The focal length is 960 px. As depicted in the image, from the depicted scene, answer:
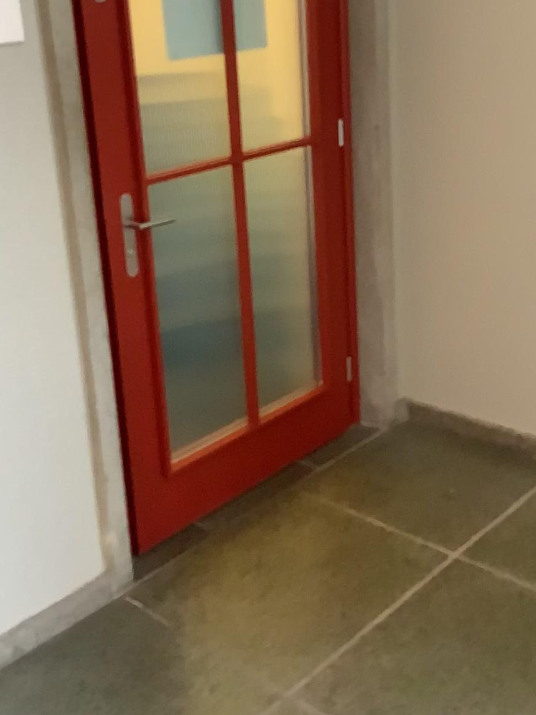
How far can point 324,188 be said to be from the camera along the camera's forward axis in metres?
3.21

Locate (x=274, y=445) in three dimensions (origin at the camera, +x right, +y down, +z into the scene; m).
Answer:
(0.02, 0.29, 3.27)

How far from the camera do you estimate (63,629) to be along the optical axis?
2.58 metres

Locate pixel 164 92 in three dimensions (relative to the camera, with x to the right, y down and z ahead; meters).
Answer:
(-0.29, -0.74, 2.62)

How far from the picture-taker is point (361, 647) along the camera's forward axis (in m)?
2.45

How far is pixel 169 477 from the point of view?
9.67 feet

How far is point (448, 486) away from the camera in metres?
3.18

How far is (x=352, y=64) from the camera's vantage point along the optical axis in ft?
10.6

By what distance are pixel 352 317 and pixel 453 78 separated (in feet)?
2.97

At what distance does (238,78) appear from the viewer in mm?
3249

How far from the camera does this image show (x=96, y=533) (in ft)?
8.76

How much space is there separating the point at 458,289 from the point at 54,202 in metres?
1.59

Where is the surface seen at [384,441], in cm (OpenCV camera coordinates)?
(42, 30, 353)

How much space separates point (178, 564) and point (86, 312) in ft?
2.69

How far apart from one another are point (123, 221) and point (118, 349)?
36 centimetres

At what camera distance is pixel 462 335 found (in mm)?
3420
